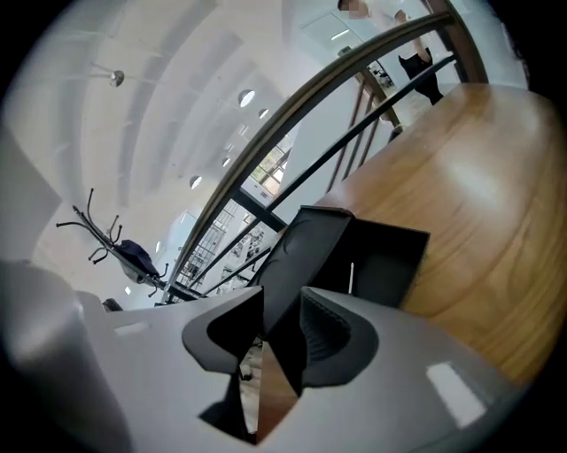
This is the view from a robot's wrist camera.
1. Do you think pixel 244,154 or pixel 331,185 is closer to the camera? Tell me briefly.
Pixel 244,154 is closer.
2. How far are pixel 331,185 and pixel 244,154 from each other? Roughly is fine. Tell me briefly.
About 1457 mm apart.
